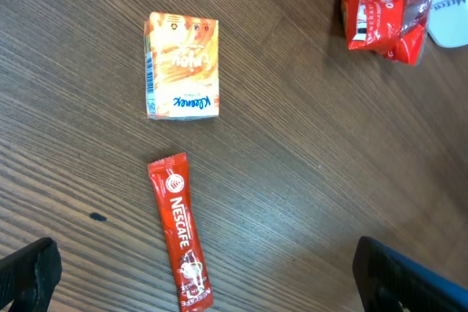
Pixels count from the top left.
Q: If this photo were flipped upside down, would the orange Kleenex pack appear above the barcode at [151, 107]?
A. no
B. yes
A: A
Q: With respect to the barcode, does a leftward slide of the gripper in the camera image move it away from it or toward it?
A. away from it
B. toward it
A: B
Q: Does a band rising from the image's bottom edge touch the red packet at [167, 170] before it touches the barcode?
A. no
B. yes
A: B
